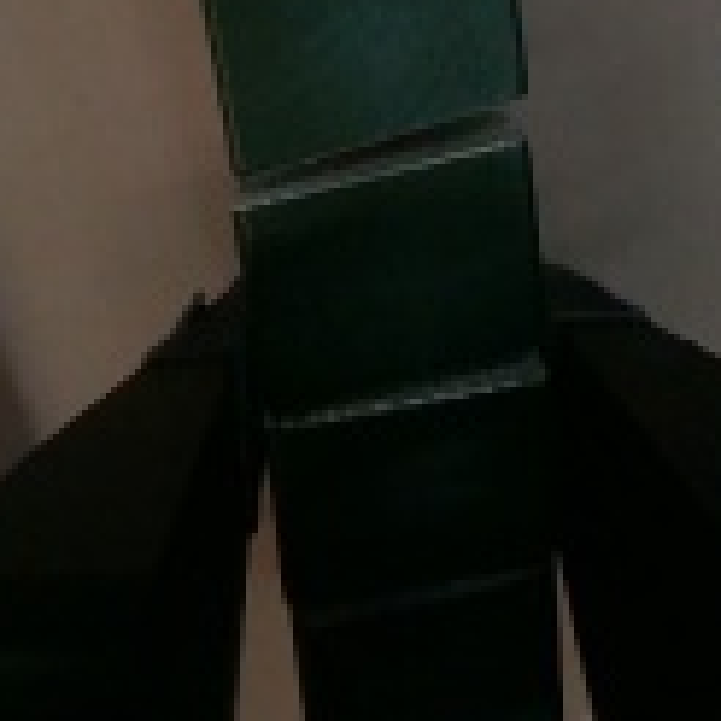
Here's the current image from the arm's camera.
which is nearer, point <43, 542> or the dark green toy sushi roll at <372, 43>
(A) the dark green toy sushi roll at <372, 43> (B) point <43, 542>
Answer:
B
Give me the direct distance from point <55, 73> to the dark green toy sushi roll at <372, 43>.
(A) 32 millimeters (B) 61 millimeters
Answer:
B
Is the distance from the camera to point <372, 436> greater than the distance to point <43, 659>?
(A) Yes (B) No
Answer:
A
